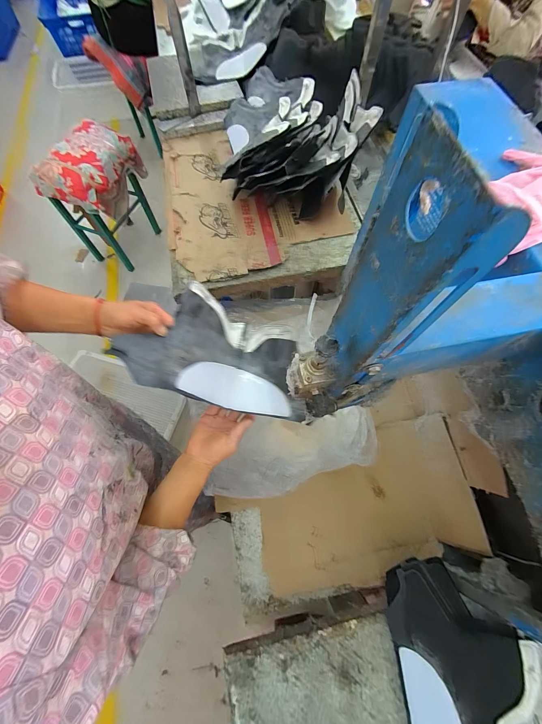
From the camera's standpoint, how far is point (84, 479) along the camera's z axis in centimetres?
23.7

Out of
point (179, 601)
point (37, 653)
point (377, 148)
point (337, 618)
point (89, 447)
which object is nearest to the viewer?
point (37, 653)

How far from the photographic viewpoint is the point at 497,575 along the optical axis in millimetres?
403

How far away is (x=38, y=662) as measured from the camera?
162 mm

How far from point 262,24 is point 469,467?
1.378 m

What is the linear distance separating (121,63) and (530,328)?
225.6cm

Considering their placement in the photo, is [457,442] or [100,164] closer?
[457,442]

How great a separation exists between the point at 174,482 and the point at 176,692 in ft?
3.587

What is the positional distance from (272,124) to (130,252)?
1.357m

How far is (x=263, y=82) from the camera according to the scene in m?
0.787

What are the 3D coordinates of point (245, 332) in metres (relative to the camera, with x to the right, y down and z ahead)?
(-0.047, -0.053, 0.498)

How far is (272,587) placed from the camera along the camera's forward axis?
0.524m

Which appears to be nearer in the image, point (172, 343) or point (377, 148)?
point (172, 343)

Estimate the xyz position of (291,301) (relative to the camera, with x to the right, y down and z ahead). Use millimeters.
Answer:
(56, -165, 752)

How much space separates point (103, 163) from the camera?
1166 mm

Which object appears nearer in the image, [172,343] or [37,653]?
[37,653]

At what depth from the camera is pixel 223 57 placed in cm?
93.1

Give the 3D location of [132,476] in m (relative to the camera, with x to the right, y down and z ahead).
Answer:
(-0.162, 0.134, 0.321)

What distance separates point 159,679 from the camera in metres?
0.943

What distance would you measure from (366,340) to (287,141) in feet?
2.298

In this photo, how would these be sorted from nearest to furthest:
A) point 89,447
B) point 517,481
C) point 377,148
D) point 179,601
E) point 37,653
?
1. point 37,653
2. point 89,447
3. point 517,481
4. point 377,148
5. point 179,601

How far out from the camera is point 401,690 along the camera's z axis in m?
0.420

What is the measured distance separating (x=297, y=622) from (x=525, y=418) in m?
0.480
